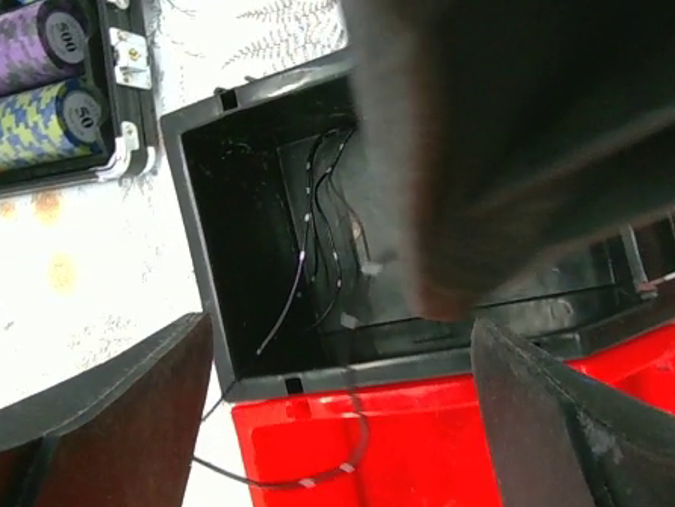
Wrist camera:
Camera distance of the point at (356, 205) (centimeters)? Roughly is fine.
Around 29 cm

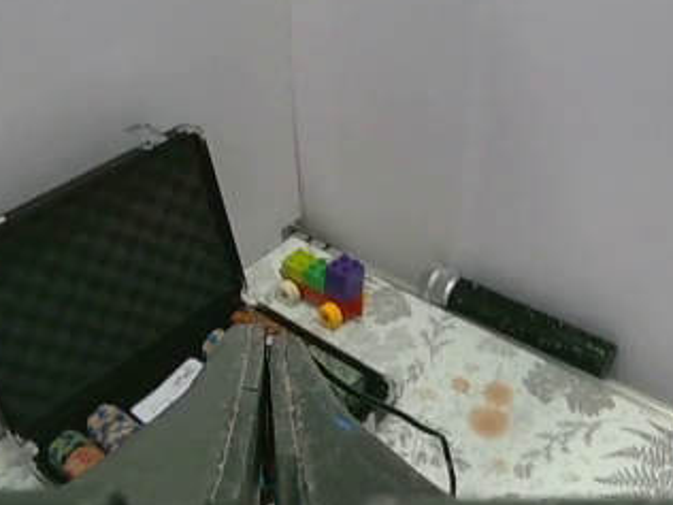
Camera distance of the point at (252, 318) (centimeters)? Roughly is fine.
Around 90 cm

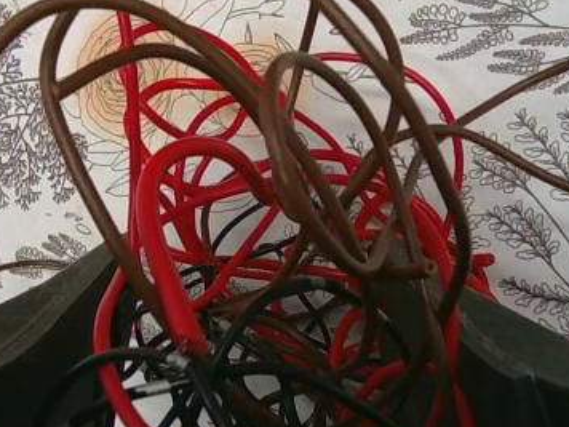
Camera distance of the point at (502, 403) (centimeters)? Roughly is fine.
Around 7 cm

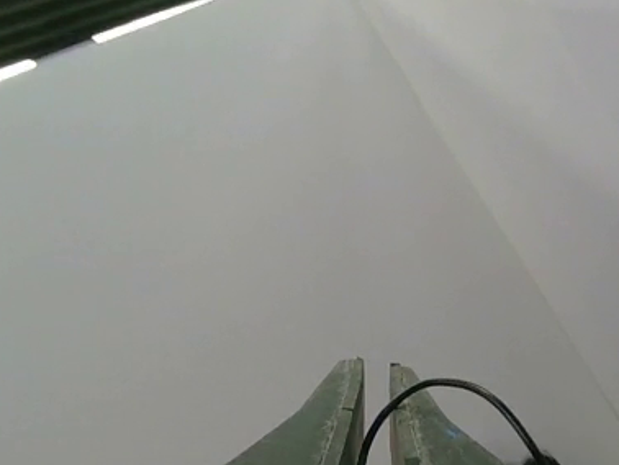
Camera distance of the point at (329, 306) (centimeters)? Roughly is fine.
Around 80 cm

